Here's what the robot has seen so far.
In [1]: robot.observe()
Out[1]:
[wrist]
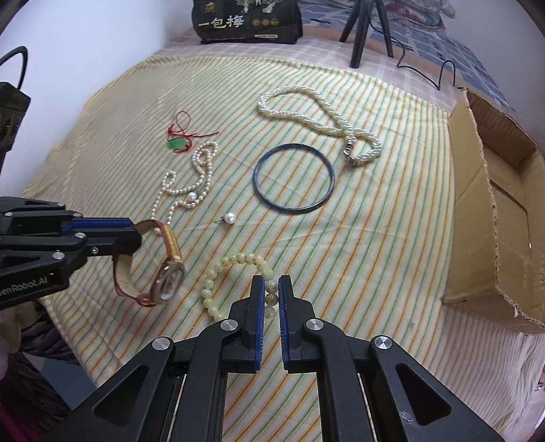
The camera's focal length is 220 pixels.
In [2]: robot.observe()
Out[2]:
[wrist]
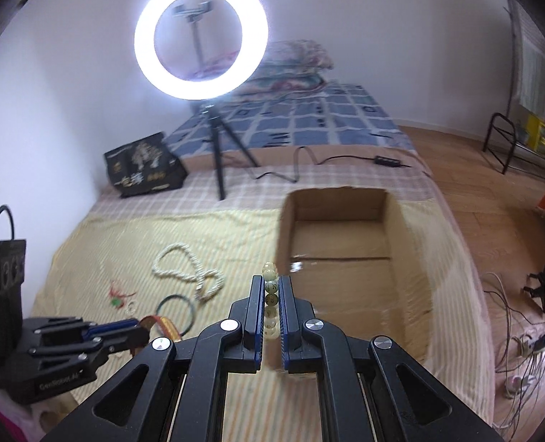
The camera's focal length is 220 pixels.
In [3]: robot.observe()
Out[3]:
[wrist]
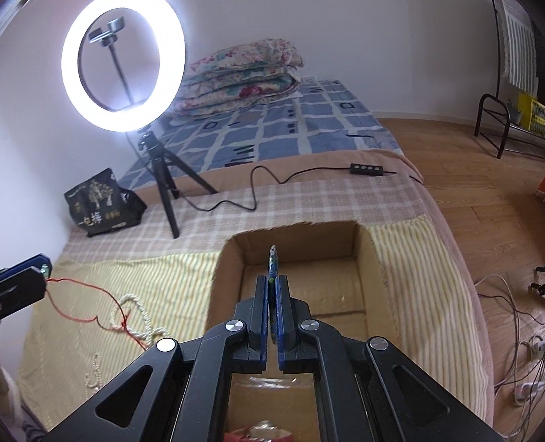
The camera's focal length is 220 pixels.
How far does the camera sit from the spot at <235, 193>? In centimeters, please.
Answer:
Around 43.8 cm
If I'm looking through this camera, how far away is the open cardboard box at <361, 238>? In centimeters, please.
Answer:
Around 24.1 cm
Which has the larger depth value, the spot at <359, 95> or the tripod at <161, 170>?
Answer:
The spot at <359, 95>
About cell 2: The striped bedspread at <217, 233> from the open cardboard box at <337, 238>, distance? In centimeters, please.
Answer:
Around 20.5 cm
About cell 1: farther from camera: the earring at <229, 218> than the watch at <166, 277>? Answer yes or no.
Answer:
Yes
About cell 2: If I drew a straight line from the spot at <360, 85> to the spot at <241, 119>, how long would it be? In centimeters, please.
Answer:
Around 92.0 cm
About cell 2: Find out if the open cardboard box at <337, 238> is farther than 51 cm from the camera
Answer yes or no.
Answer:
No
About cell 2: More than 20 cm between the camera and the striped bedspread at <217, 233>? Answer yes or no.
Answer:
Yes
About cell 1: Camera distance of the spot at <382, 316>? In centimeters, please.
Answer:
Around 13.2 cm
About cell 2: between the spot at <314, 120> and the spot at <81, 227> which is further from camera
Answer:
The spot at <314, 120>
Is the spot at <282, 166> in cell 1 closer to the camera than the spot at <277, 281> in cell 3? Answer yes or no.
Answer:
No
